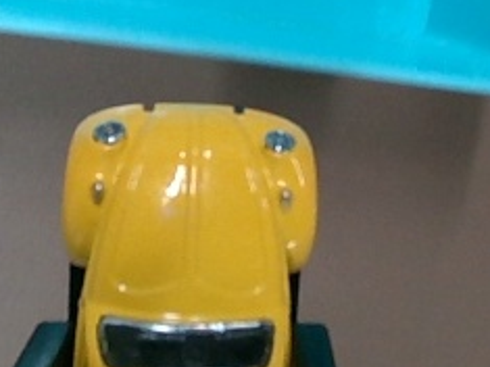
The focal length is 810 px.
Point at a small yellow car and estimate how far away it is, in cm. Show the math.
Location: (188, 203)
Edges: (76, 338), (291, 340)
Size in the image = √((291 − 76)² + (340 − 338)²) = 215 px
Actual size ≈ 3.7 cm
Depth = focal length × actual size ÷ size in the image = 810 × 3.7 ÷ 215 = 13.9 cm
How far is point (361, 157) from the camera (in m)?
0.378
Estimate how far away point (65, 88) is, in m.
0.354
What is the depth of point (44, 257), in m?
0.360
